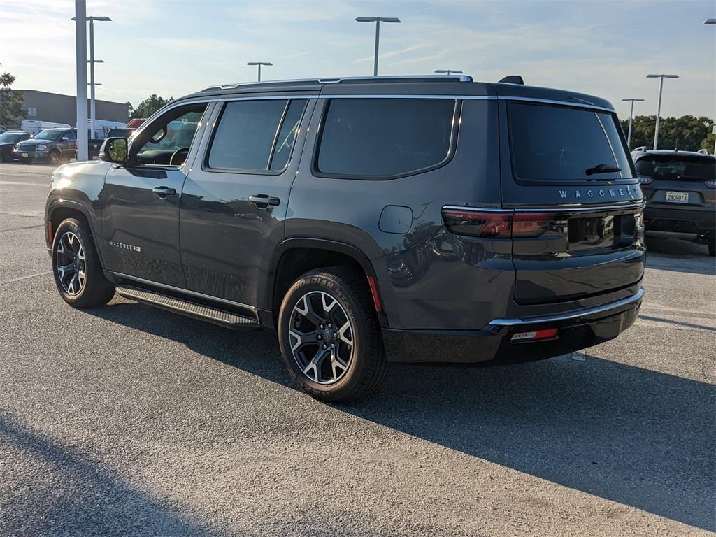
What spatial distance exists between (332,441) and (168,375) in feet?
4.76

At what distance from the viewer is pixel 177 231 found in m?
4.82

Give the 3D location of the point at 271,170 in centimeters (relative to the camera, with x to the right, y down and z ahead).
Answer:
(-55, -63, 430)

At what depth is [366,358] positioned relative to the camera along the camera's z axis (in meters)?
3.82

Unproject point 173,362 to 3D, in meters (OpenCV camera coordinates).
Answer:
(-1.30, 0.66, 4.75)

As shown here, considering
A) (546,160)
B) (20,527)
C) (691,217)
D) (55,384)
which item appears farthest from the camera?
(691,217)

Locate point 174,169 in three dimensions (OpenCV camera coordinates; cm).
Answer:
(-134, -72, 491)

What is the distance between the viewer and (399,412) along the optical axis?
4.01m

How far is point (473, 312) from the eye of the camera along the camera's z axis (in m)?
3.45

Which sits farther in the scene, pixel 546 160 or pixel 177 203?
pixel 177 203

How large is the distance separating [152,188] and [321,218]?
5.69 ft

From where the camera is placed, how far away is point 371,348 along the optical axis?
3832 mm

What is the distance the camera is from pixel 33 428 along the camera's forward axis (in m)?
3.61

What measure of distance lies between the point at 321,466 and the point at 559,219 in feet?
5.72

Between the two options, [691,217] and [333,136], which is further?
[691,217]

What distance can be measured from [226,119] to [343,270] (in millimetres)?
1550

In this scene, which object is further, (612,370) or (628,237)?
(612,370)

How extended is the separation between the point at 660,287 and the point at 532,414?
4.62 m

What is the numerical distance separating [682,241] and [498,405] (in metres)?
9.96

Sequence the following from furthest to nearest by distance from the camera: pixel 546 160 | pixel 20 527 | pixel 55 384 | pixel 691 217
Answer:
pixel 691 217, pixel 55 384, pixel 546 160, pixel 20 527

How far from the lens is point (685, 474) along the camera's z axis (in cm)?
336

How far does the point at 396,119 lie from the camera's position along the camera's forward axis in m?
3.81

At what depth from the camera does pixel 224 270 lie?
4539 millimetres
